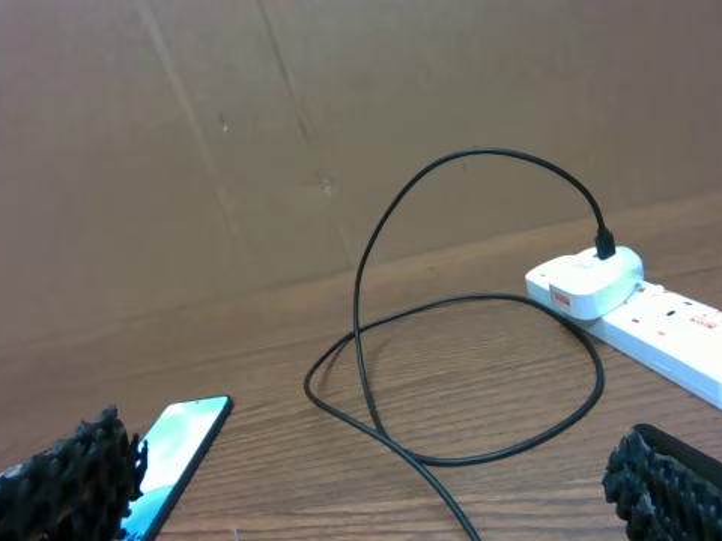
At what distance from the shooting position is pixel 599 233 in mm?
363

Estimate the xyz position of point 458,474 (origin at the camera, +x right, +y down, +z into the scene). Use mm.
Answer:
(63, 131, 311)

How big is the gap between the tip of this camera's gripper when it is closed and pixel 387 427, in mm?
289

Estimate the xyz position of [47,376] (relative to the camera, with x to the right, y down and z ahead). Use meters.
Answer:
(-0.419, 0.142, 0.673)

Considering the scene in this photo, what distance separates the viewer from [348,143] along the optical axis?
0.59 m

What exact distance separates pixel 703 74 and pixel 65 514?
2.060ft

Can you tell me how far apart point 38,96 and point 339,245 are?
1.403ft

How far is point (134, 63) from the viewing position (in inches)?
23.57

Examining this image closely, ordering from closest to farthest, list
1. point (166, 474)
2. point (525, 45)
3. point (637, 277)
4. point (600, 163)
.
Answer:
1. point (637, 277)
2. point (166, 474)
3. point (525, 45)
4. point (600, 163)

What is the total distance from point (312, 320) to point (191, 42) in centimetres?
35.3

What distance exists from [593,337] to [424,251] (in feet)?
0.93

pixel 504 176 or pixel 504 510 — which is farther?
pixel 504 176

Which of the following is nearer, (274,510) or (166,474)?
(274,510)

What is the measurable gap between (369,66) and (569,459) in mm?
448

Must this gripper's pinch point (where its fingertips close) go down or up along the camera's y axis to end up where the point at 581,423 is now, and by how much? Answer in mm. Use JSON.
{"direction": "down", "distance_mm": 66}

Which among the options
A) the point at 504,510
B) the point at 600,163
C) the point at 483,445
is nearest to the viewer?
the point at 504,510

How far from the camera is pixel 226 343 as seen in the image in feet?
1.94

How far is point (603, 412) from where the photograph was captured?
0.31m

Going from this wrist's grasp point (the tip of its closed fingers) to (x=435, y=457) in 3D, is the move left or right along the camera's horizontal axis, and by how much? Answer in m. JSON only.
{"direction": "right", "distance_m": 0.046}

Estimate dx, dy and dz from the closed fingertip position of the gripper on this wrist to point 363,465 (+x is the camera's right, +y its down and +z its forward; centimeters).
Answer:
(-0.3, 10.4, 25.2)

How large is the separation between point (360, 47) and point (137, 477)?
533mm

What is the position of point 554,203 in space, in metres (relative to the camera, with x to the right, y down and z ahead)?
(0.234, -0.081, 0.577)

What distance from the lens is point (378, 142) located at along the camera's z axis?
1.922ft

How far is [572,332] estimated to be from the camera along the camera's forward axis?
39.7cm

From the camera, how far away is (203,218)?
2.213 feet

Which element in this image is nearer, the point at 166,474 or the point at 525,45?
the point at 166,474

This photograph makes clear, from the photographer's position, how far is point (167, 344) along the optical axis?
2.100 ft
